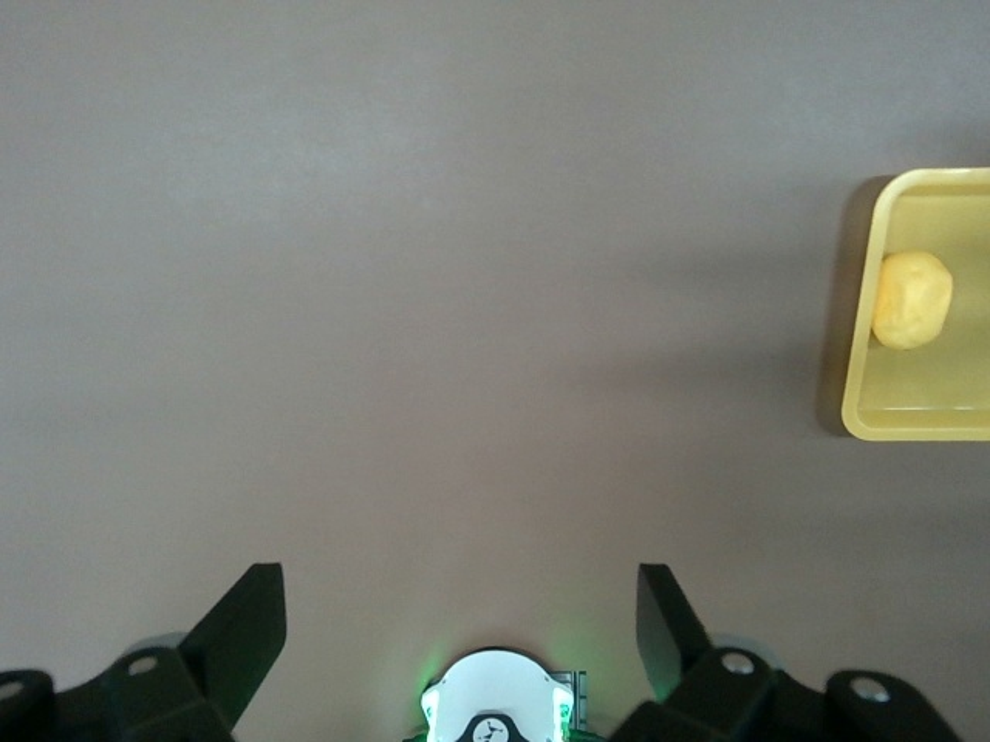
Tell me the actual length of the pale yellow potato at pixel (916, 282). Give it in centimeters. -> About 9.1 cm, I think.
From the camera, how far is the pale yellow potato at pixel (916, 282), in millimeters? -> About 550 mm from the camera.
